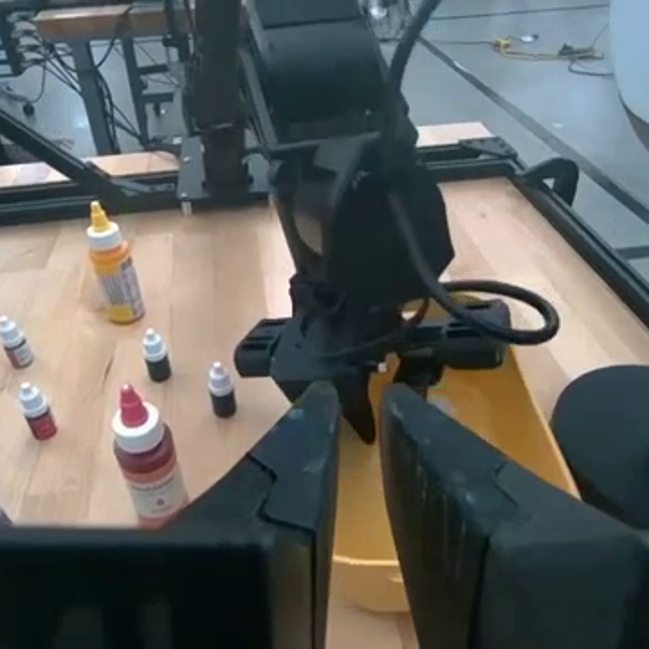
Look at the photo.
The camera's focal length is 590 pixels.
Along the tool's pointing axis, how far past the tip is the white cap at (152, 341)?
It's 0.358 metres.
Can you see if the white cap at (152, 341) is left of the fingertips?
Yes
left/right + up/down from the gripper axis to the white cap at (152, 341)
Move 0.139 metres left and 0.133 metres down.
